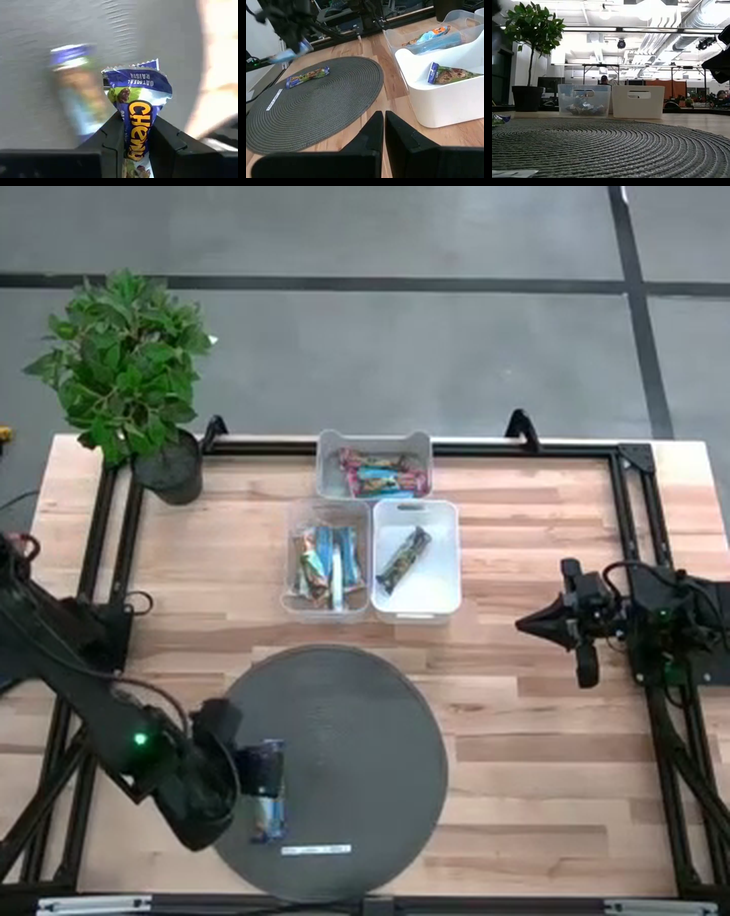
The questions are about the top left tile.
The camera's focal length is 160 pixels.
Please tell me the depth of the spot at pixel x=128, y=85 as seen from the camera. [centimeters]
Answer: 7.9
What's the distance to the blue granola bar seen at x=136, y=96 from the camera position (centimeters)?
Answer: 7.8
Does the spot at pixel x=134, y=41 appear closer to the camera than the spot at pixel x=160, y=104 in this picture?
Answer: Nope.
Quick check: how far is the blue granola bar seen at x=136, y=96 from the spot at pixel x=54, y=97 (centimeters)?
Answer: 11.5
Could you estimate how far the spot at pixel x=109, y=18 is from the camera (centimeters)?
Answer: 18.0
